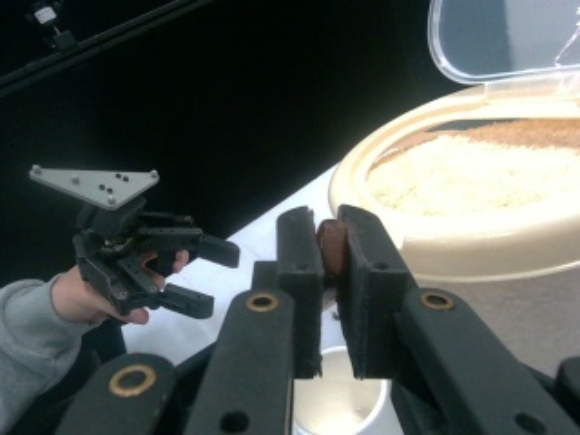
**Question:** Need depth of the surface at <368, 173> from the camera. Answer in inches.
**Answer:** 10.9

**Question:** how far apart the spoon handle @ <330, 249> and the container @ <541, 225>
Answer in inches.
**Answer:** 4.5

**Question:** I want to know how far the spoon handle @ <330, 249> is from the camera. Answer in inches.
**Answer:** 3.7

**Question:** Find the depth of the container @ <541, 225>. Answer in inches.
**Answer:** 6.4

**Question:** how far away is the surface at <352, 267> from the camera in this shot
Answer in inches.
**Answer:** 3.4

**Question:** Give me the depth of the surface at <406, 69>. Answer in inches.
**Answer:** 58.1

